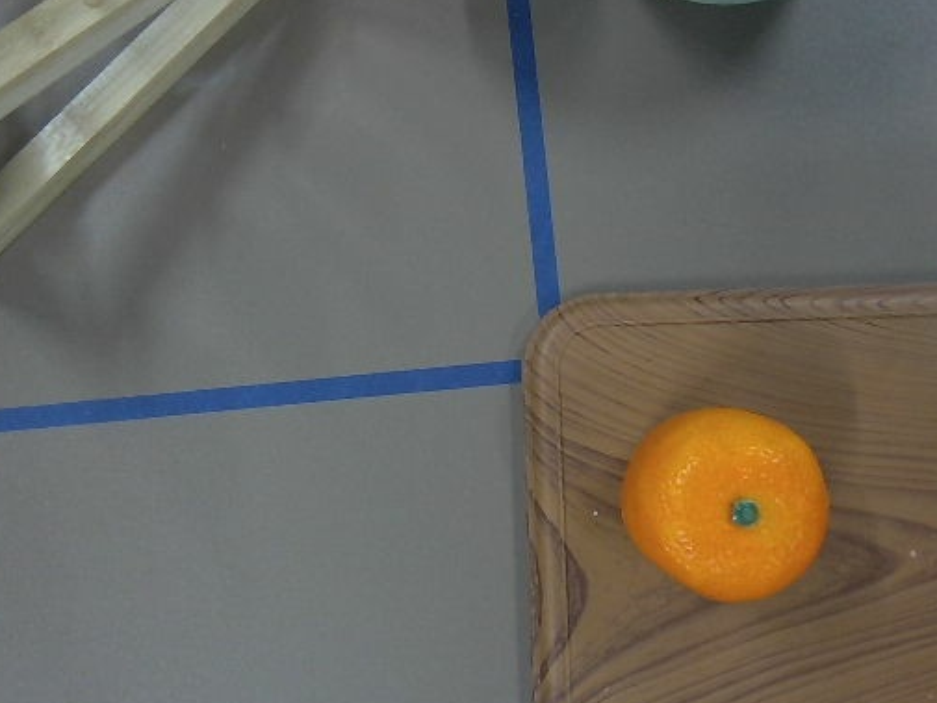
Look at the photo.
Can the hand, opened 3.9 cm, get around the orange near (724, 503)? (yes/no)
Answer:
No
